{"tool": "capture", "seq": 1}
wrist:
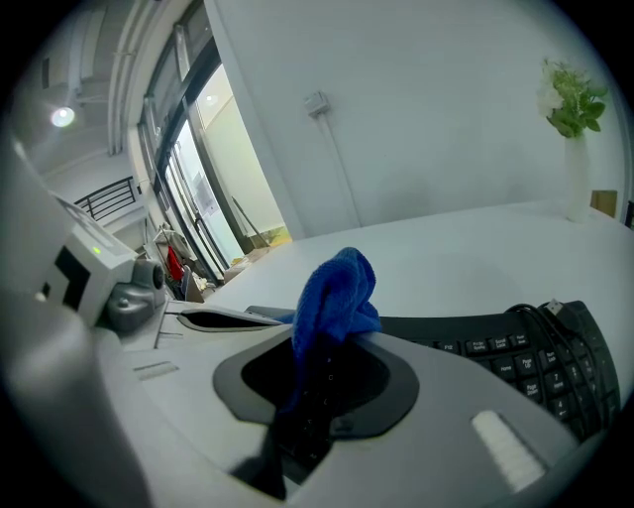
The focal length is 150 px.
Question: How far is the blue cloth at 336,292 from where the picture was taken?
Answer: 76 mm.

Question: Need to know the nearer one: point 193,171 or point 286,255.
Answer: Point 286,255.

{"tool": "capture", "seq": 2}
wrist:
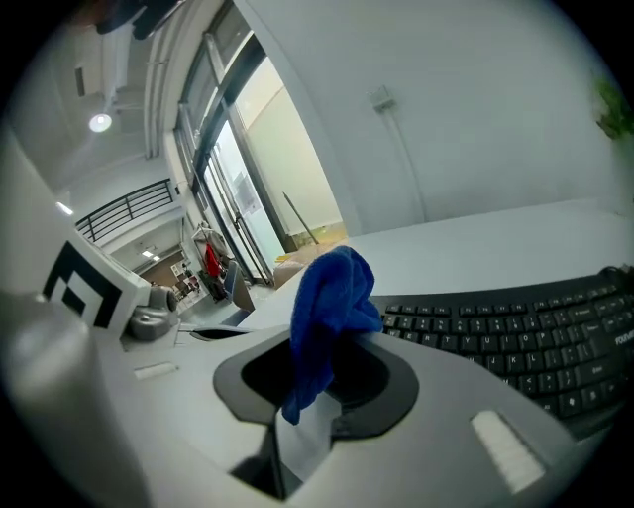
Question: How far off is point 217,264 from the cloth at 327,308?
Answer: 2926 mm.

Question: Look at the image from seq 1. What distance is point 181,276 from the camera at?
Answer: 2011 mm.

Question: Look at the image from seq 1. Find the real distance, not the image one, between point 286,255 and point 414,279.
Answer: 407 mm.

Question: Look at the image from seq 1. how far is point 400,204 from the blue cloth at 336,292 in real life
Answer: 570 mm.

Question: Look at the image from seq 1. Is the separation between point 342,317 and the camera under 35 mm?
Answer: No.

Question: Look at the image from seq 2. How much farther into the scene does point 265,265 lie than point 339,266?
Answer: 2085 mm.

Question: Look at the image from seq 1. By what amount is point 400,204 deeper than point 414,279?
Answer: 323 mm.

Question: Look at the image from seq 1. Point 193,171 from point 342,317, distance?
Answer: 2268 mm.

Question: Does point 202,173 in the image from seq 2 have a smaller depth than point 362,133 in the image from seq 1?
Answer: No.

